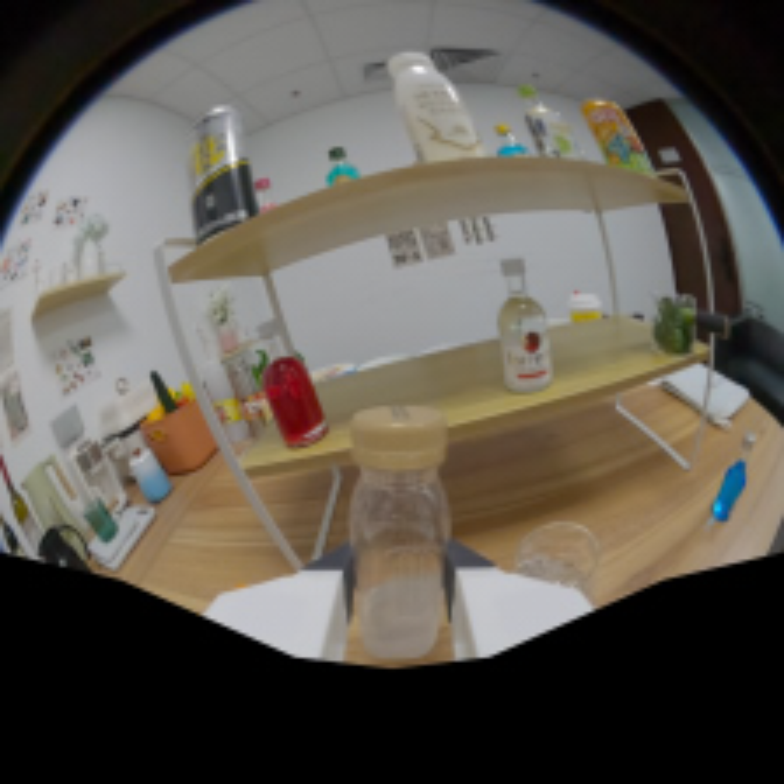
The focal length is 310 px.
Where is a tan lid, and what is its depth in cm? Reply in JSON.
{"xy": [390, 435], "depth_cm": 9.1}
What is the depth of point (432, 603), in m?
0.100
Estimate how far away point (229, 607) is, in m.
0.059
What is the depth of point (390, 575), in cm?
9.6
